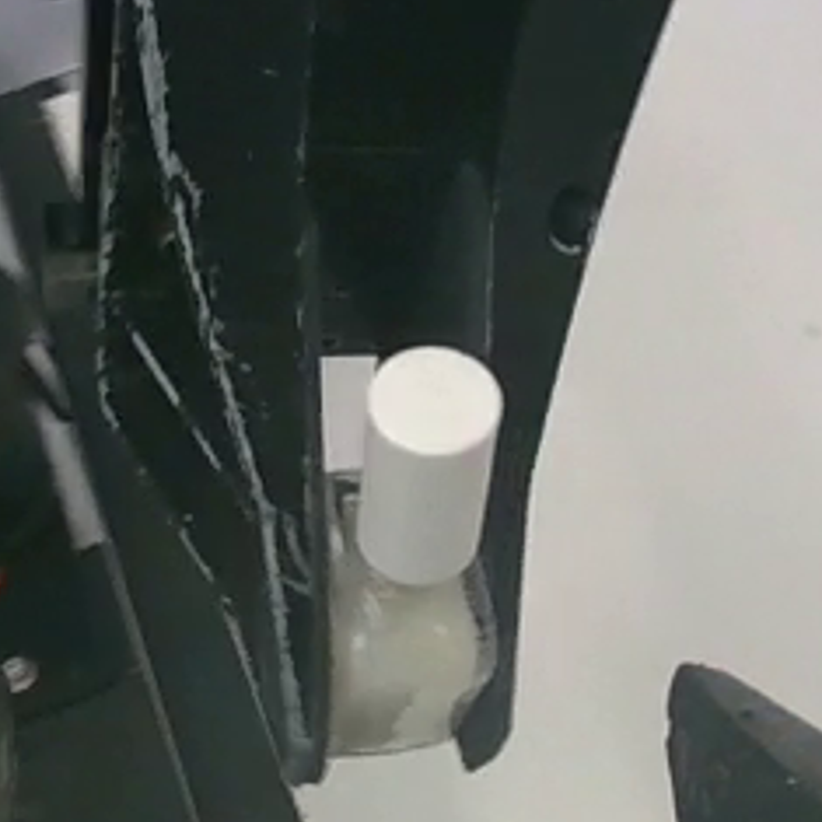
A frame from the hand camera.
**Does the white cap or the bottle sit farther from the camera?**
The bottle

